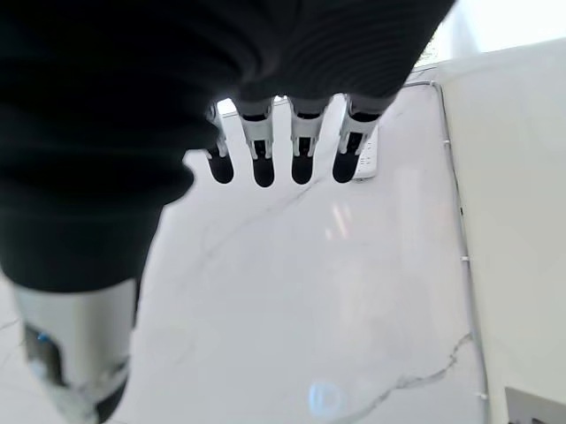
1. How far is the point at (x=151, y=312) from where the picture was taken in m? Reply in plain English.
The depth is 0.671 meters.
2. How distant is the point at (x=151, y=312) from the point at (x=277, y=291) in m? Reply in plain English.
~0.326 meters
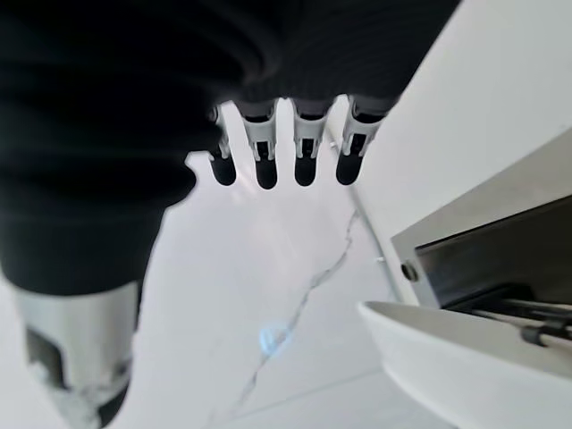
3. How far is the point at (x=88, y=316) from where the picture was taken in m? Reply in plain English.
The depth is 0.063 meters.
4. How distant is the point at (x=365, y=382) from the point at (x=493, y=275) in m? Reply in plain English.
~0.266 meters
